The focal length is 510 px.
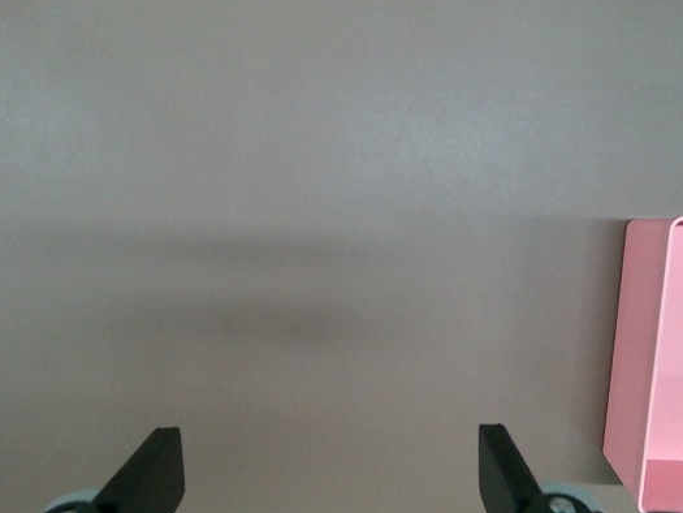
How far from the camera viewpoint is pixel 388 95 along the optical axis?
0.570 m

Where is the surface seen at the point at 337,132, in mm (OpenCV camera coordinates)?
(-4, -143, 579)

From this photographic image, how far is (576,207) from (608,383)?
221 millimetres

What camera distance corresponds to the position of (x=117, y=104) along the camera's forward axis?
0.586m

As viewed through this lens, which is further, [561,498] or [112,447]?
[112,447]

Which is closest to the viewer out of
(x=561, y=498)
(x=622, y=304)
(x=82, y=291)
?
(x=561, y=498)

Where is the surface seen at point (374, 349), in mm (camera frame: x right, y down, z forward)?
(40, 112, 610)

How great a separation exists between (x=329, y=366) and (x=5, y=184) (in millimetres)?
438

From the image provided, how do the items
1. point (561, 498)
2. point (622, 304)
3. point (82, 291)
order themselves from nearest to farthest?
point (561, 498) → point (622, 304) → point (82, 291)

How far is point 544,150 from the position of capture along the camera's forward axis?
0.570 meters

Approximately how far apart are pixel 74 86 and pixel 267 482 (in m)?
0.526

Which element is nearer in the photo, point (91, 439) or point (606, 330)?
point (606, 330)

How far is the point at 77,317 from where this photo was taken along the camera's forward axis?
62.1 centimetres

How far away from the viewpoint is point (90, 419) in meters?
0.637

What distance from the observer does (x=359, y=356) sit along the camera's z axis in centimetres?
61.2

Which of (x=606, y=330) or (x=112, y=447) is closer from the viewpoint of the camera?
(x=606, y=330)

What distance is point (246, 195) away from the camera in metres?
0.593

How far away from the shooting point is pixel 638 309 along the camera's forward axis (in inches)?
21.17

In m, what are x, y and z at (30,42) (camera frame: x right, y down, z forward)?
(-0.353, -0.244, 0.581)

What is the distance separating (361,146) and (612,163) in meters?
0.294

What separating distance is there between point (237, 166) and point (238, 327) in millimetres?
192

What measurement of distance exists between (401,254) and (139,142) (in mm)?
331

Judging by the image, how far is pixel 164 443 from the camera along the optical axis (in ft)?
0.478
